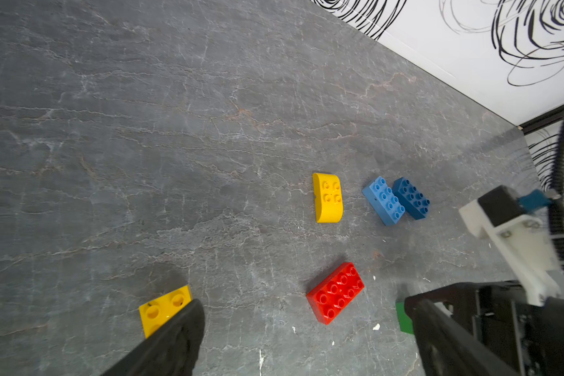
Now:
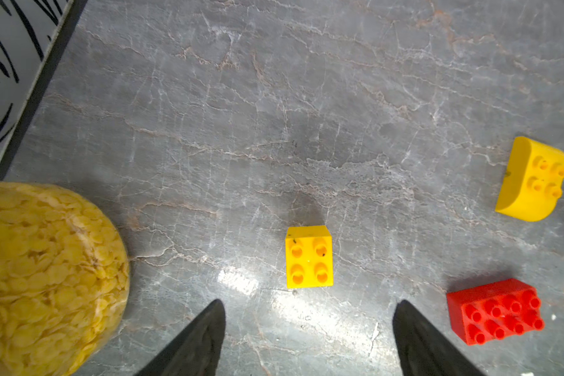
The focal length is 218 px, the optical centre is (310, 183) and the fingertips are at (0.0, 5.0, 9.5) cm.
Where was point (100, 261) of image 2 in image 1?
out of view
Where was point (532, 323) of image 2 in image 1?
[356, 285]
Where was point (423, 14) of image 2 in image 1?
[231, 112]
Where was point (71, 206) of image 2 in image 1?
out of view
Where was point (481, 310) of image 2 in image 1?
[325, 293]
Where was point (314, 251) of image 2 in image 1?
[171, 304]
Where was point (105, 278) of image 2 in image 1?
out of view
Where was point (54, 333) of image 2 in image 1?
out of view
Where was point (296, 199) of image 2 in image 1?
[153, 271]
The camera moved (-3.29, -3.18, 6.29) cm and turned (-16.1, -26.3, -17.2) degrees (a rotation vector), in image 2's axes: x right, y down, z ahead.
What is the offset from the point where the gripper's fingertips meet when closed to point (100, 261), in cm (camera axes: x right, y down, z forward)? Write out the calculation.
In image 1: out of view, so can't triangulate
Depth ≈ 14.7 cm
Right of the camera ≈ -14.2 cm
Down from the camera ≈ 4.9 cm
Offset = (right, down, depth) - fingertips = (-14.2, 4.9, 14.7) - (0.0, 5.0, 9.5) = (-14.2, -0.1, 5.2) cm
Would the fingertips close on that exact spot? no
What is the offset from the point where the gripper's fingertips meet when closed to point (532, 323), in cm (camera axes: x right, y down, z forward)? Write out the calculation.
In image 1: (356, 285)
Lens distortion: small
With the camera's turn undone = (356, 285) rotated by (16.1, 26.3, 17.2) degrees = (438, 254)
Disparity in x = 438 - 532 = -94 px
Pixels from centre = 438 - 310 = 128 px
Depth = (focal length * move right - pixels from centre * move ahead) / disparity = (218 * (-3.29) - 128 * 6.29) / (-94) = (-717.22 - 805.12) / (-94) = -1522.34 / (-94) = 16.2 cm
Right of the camera ≈ 16.6 cm
Down from the camera ≈ 9.7 cm
Offset = (right, down, depth) - fingertips = (16.6, 9.7, 16.2) - (0.0, 5.0, 9.5) = (16.6, 4.7, 6.7) cm
Would the fingertips close on that exact spot? no
